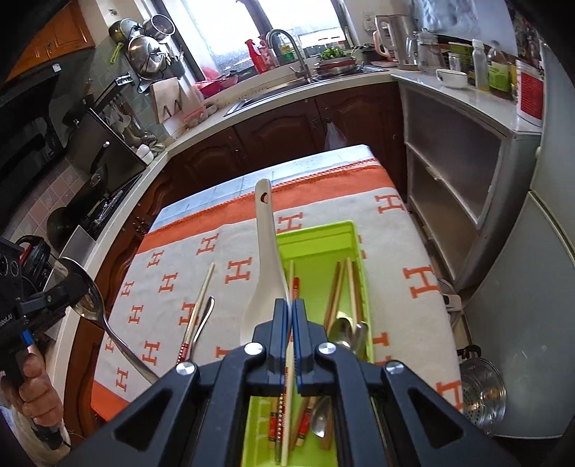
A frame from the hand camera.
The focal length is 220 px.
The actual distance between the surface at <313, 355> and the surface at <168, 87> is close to 1.374 meters.
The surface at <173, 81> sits 0.865 meters from the camera.
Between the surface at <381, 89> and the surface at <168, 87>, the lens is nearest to the surface at <381, 89>.
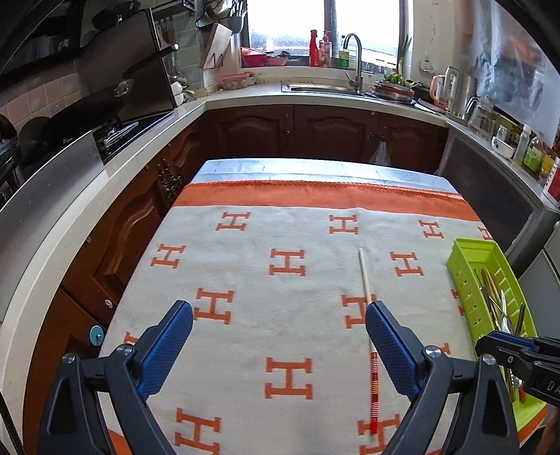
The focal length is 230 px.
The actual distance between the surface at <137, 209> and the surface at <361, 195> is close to 0.467 meters.
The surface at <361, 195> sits 0.410 meters from the camera.
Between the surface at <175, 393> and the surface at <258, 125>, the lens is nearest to the surface at <175, 393>.
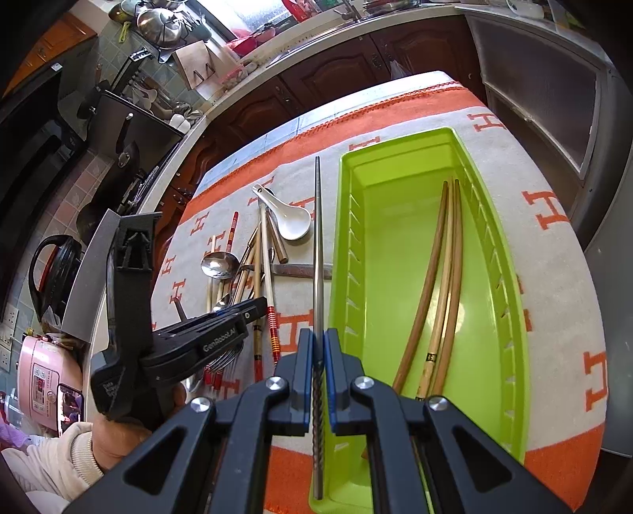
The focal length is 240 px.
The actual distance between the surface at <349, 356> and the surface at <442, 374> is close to 0.083 meters.
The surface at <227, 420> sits 0.065 meters from the camera.
